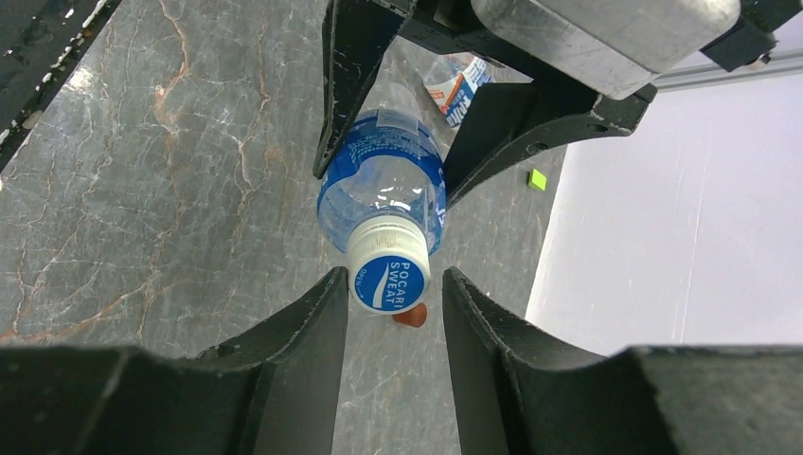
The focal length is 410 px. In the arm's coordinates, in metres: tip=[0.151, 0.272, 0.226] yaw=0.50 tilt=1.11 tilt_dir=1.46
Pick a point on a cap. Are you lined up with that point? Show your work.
Cap: at (385, 250)
Spot straight below the gripper: (395, 274)
Offset right in the image ≈ -0.009 m
Offset up in the image ≈ 0.010 m
Image right, in the arm's axes = (cos(yaw), sin(yaw)) = (cos(0.50), sin(0.50)) = (0.878, 0.479)
Image up, in the arm's axes = (-sin(yaw), cos(yaw)) = (-0.479, 0.878)
Move = offset right · image right + offset up · image up = -0.009 · (0.878, 0.479) + 0.010 · (-0.479, 0.878) = (-0.013, 0.004) m
New position = tip + move = (0.151, 0.272) + (-0.013, 0.004) = (0.138, 0.276) m
Length of the move = √((-0.013)² + 0.004²) = 0.014 m
Lined up (within 0.02 m)? 0.014 < 0.02, so yes
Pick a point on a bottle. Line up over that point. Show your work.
Bottle: at (383, 187)
Spot straight below the gripper: (395, 274)
Offset right in the image ≈ 0.012 m (measured in the arm's xy plane; from this camera angle, the point appears left of the landing spot)
Offset up in the image ≈ 0.032 m
Image right, in the arm's axes = (cos(yaw), sin(yaw)) = (cos(0.50), sin(0.50)) = (0.878, 0.479)
Image up, in the arm's axes = (-sin(yaw), cos(yaw)) = (-0.479, 0.878)
Move = offset right · image right + offset up · image up = 0.012 · (0.878, 0.479) + 0.032 · (-0.479, 0.878) = (-0.005, 0.034) m
New position = tip + move = (0.151, 0.272) + (-0.005, 0.034) = (0.146, 0.306) m
Length of the move = √((-0.005)² + 0.034²) = 0.034 m
Already lined up (within 0.02 m)? 0.034 ≥ 0.02, so no
